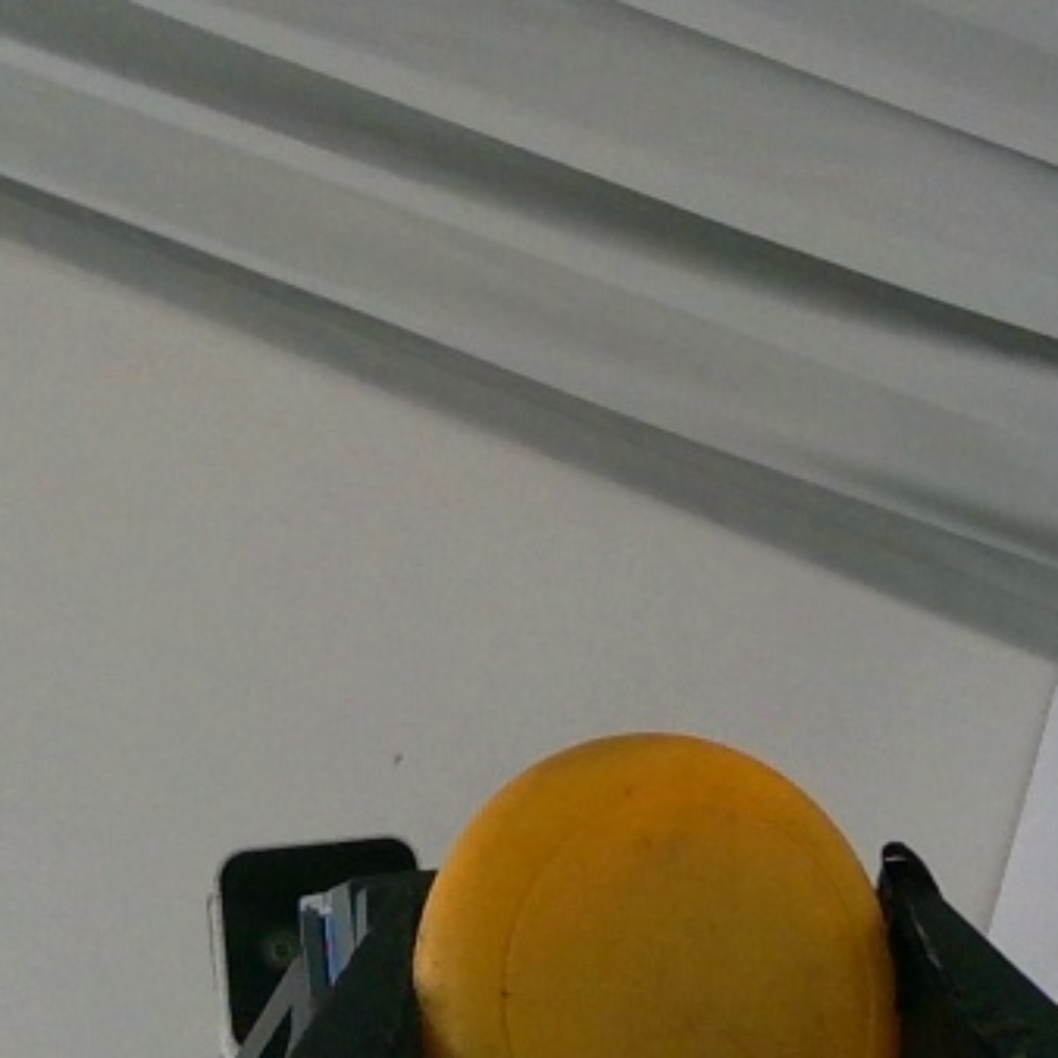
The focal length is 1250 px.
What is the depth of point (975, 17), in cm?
47.5
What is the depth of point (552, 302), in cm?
77.6
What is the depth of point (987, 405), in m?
0.730
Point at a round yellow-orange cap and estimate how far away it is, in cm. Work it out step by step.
Pixel: (658, 993)
Edges: (424, 1011), (893, 1011)
Span in the image = 893 - 424 = 469 px
Physical span: about 3.3 cm
Depth = focal length * physical span / span in the image = 1250 * 3.3 / 469 = 8.8 cm
